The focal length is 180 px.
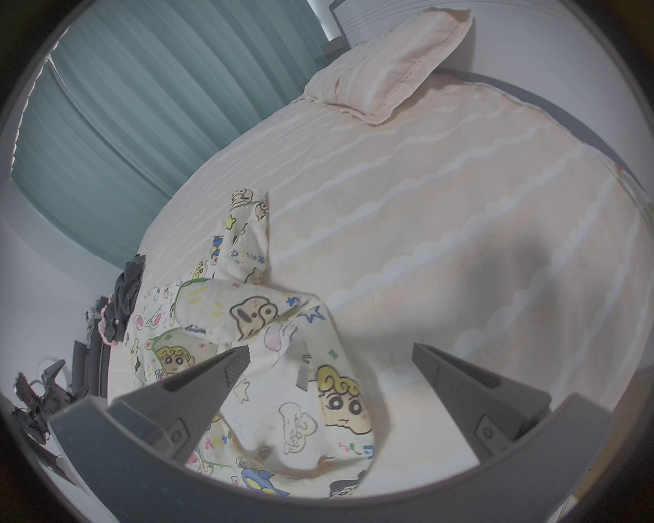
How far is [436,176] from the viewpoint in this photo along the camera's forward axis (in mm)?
166

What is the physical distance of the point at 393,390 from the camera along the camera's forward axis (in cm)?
9.9

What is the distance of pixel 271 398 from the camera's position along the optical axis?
0.11 metres

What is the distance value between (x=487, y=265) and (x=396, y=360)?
102mm

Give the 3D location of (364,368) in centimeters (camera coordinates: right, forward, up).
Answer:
(2.7, 11.3, -7.7)

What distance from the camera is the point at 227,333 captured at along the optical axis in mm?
131

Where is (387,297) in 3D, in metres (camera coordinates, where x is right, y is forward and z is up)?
(0.048, 0.133, -0.028)

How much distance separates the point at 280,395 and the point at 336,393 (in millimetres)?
45

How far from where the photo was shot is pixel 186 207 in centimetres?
56.7

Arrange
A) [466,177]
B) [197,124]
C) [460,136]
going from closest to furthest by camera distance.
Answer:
[466,177] < [460,136] < [197,124]

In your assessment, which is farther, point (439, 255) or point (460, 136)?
point (460, 136)

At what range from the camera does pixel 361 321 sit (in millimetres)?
132

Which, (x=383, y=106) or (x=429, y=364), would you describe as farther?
(x=383, y=106)

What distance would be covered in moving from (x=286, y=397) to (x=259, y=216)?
23.2 cm

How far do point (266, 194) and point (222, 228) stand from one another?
99 millimetres

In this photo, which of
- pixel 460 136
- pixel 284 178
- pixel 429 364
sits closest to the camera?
pixel 429 364

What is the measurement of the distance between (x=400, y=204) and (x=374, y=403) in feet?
0.58

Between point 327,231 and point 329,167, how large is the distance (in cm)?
12.7

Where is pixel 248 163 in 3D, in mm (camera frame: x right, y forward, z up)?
(-228, 444, 284)

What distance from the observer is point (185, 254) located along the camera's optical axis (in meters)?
0.35

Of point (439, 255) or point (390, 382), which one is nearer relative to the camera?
point (390, 382)

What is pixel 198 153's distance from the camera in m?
1.06

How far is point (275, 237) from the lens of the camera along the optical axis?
224 millimetres
